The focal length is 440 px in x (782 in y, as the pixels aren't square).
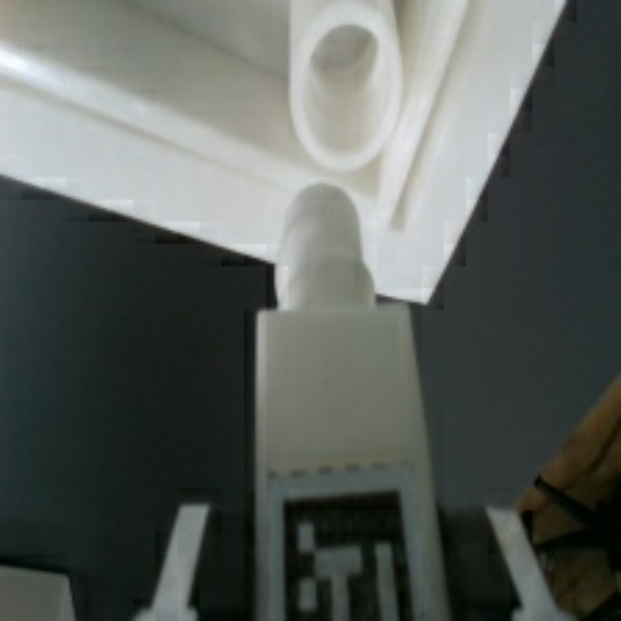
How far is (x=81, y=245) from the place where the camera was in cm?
19.1

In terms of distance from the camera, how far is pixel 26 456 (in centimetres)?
26.7

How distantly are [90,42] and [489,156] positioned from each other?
124 millimetres

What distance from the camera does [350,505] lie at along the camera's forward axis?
0.069 meters

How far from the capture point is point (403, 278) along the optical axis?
165 millimetres

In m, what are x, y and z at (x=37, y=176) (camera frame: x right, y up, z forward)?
(-0.089, 0.023, 0.141)

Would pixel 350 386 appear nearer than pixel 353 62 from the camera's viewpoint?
Yes

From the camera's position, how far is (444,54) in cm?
12.4

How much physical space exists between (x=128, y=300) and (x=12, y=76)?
0.090 m

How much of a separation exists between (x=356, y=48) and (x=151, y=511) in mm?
243

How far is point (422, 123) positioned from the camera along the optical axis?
5.29 inches

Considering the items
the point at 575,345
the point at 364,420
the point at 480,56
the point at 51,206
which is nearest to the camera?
the point at 364,420

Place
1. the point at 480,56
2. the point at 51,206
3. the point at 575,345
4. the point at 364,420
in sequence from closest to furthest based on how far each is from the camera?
the point at 364,420
the point at 480,56
the point at 51,206
the point at 575,345

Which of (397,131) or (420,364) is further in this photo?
(420,364)

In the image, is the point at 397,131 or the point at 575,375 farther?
the point at 575,375

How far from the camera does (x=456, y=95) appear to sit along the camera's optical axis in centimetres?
12.9

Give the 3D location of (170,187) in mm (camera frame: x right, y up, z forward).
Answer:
(-47, 22, 143)

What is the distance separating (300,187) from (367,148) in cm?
2.4

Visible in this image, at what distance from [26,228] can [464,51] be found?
0.581ft

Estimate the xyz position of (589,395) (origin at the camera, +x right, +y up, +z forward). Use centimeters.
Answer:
(15.9, -2.9, 25.5)

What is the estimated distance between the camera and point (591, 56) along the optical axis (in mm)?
158

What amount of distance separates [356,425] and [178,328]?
163 mm

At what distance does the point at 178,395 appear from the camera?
243mm
